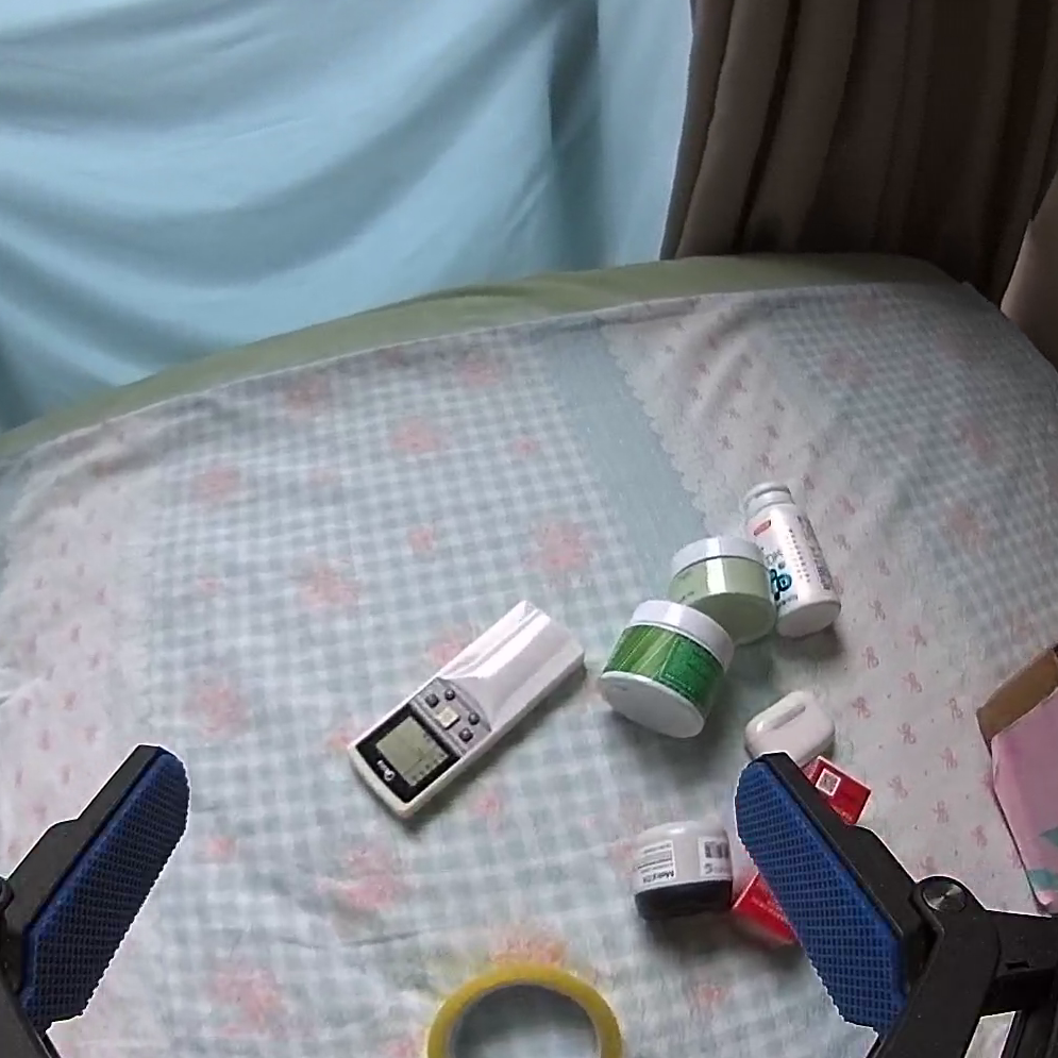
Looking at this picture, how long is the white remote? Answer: close to 155 millimetres
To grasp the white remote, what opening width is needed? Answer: It measures about 56 millimetres.
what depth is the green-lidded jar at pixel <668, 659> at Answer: It's about 347 millimetres away.
